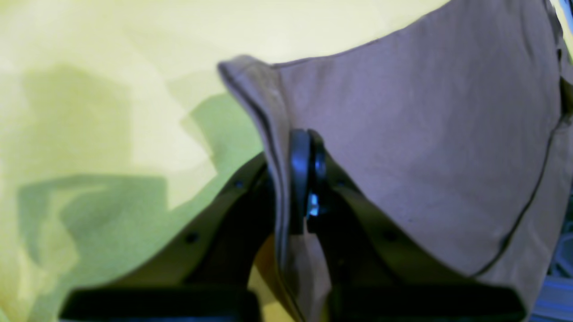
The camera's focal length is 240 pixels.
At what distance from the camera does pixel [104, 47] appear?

Maybe 10.8 cm.

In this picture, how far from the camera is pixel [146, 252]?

Estimated at 11.3 cm.

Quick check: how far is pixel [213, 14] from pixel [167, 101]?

About 5.5 cm apart.

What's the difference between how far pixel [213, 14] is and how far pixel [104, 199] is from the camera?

Pixel [213, 14] is farther by 2.3 cm.

